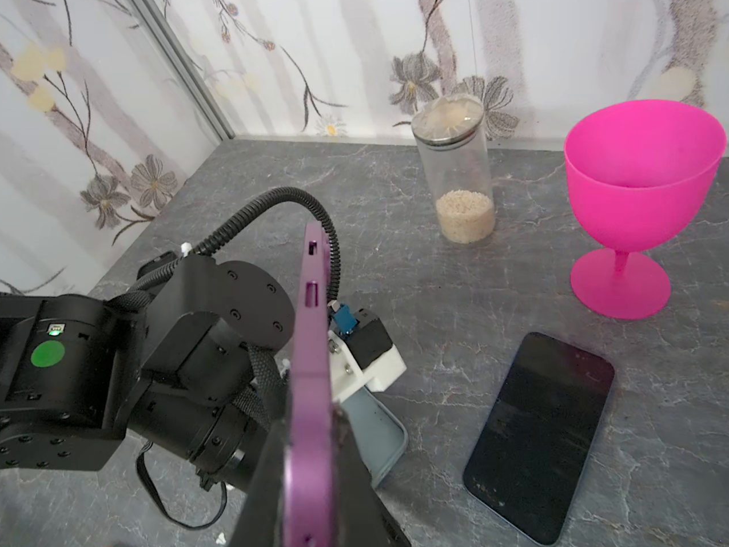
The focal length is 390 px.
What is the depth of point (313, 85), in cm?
71.3
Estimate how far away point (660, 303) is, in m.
0.34
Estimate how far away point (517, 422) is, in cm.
32.5
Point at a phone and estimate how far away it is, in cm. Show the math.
Pixel: (529, 456)
Edges: (505, 519), (575, 346)
Size in pixels = sqrt((575 - 505)**2 + (519 - 346)**2) = 187 px
True size ~ 14.5 cm
Depth = focal length * true size / size in pixels = 390 * 14.5 / 187 = 30.2 cm
